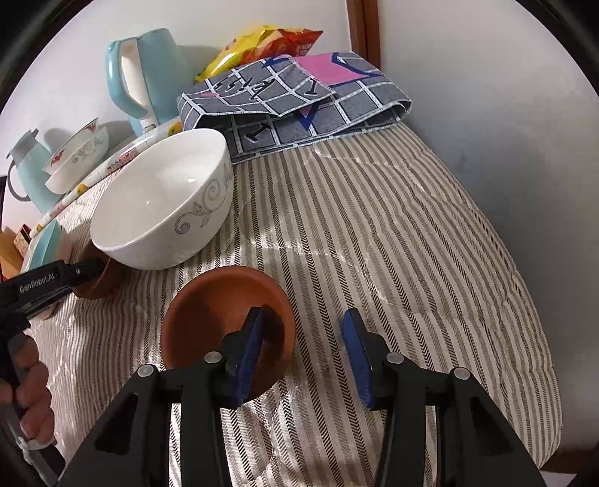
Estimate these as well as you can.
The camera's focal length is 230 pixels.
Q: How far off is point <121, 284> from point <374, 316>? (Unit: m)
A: 0.207 m
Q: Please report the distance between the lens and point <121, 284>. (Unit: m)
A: 0.158 m
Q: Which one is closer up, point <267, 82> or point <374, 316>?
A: point <374, 316>
